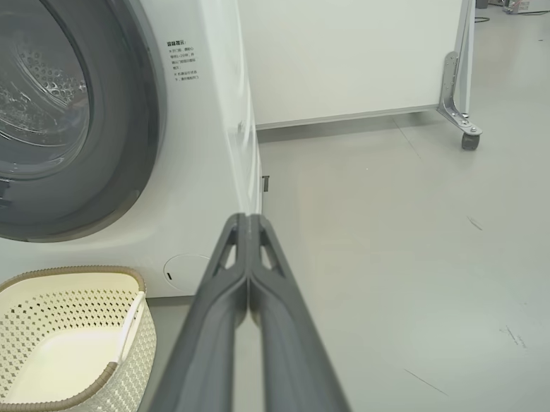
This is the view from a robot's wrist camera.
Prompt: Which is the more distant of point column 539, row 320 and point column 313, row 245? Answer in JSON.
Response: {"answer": "point column 313, row 245"}

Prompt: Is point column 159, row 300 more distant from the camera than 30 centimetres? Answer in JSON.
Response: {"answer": true}

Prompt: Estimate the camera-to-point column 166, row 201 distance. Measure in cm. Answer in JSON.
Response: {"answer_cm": 52.3}

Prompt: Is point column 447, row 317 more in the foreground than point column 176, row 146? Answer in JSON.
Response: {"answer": false}

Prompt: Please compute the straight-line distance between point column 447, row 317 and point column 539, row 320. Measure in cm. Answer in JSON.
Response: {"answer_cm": 14.3}

